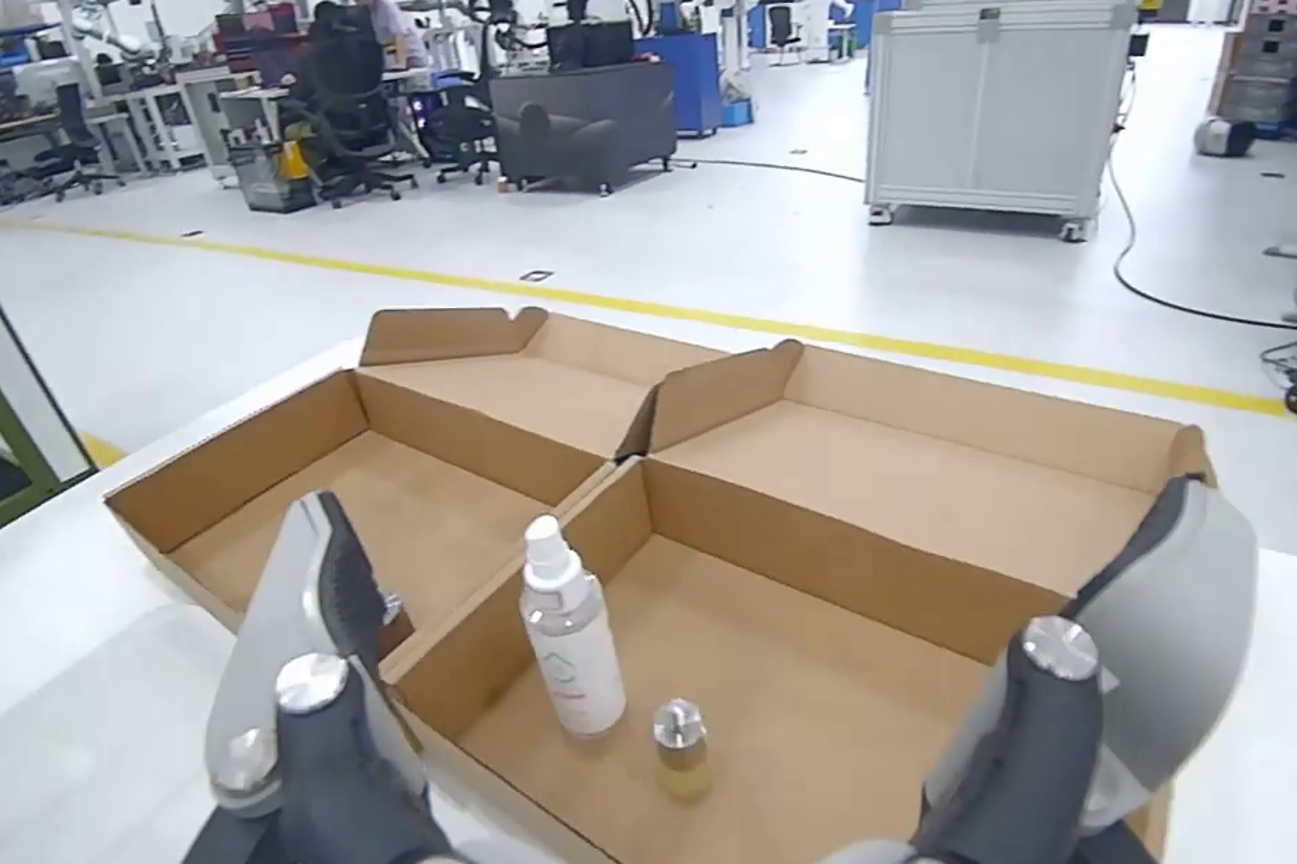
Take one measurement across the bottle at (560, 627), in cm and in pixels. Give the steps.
Physical size ≈ 3.7 cm
Edges: (527, 635), (607, 617)
Size in the image = √((607 − 527)² + (635 − 617)²) = 82 px
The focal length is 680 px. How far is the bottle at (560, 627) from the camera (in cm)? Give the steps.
Depth = focal length × physical size / size in the image = 680 × 3.7 / 82 = 30.7 cm
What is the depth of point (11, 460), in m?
0.948
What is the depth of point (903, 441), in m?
0.529
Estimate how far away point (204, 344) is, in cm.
236.0
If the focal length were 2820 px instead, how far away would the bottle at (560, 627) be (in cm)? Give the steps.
Depth = focal length × physical size / size in the image = 2820 × 3.7 / 82 = 127.2 cm
